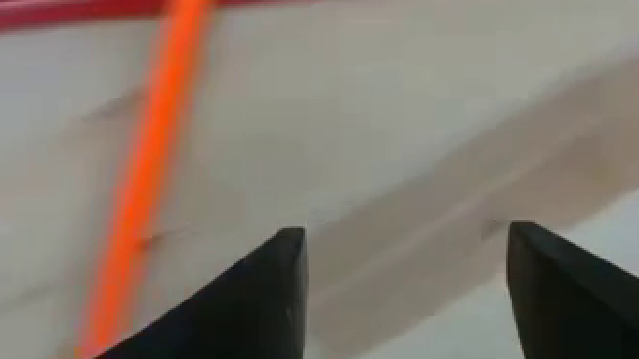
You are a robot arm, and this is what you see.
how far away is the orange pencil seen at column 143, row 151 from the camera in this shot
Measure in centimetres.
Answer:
14.8 cm
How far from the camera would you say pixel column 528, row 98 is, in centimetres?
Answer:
17.1 cm
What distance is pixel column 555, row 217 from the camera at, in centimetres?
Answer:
18.1 cm
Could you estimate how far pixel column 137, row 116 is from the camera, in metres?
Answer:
0.147 m
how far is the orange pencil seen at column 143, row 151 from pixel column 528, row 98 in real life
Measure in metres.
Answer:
0.102 m
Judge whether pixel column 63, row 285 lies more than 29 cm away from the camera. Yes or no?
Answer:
no
